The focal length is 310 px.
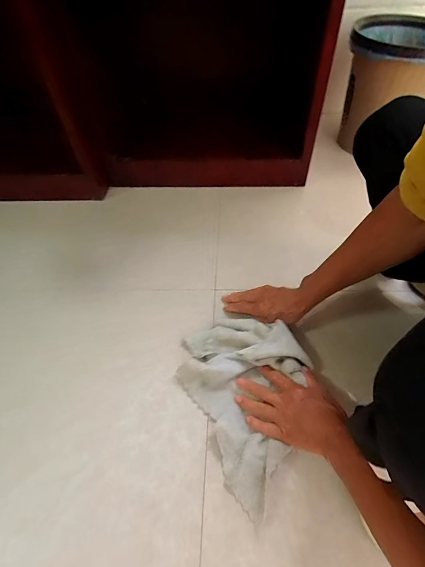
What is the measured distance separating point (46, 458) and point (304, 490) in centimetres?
36.3

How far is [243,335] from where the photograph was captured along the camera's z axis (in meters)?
0.526

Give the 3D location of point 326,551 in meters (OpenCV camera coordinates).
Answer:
(0.138, 0.324, 0.378)

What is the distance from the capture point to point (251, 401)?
0.474m

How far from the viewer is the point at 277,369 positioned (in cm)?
48.8

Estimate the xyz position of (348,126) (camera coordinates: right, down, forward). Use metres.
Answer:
(0.398, -0.458, 0.912)

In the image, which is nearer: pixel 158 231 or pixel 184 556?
pixel 184 556

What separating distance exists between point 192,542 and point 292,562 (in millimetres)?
123

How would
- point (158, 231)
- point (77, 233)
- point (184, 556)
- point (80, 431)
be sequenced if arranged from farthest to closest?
point (158, 231), point (77, 233), point (80, 431), point (184, 556)

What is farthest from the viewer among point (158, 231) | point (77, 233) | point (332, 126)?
point (332, 126)

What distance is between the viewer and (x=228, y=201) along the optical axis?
0.887 metres

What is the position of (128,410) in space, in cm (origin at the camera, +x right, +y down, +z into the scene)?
(-13.3, 20.2, 49.6)

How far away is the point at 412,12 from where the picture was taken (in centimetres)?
91.1

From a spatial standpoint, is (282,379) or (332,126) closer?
(282,379)

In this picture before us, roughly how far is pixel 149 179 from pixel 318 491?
2.669 ft

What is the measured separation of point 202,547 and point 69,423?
10.05 inches

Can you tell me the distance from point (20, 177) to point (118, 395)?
2.112ft

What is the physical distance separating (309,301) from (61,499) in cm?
44.4

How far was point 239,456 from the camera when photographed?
43.4 cm

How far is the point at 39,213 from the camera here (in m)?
0.817

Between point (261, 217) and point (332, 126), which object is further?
point (332, 126)

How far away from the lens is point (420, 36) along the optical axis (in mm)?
876

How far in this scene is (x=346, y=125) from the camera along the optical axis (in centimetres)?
91.7
